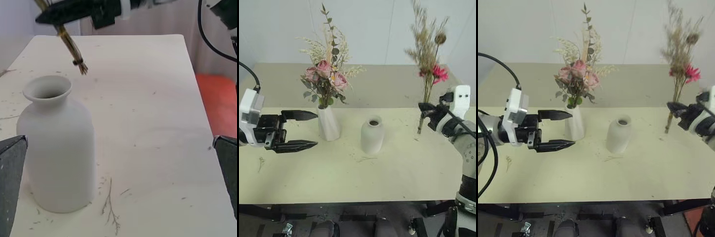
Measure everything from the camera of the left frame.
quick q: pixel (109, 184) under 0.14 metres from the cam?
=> no
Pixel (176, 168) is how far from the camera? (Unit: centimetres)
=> 36.1 centimetres
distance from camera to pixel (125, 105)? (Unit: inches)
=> 19.1 inches
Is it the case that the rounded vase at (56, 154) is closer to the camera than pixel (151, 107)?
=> yes
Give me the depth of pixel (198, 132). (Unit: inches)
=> 16.6 inches
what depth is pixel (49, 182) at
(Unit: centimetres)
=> 27.3 centimetres
